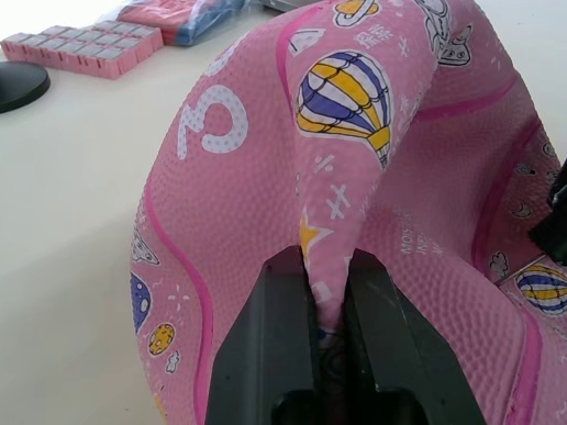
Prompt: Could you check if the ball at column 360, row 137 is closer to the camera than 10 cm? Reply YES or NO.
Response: YES

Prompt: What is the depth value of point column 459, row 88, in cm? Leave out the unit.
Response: 13.5

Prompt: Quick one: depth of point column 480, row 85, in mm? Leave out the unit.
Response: 139

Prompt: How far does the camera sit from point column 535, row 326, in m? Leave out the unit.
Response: 0.125

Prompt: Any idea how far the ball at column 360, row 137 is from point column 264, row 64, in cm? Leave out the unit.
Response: 3.9

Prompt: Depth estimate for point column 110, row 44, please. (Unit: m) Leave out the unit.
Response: 0.447

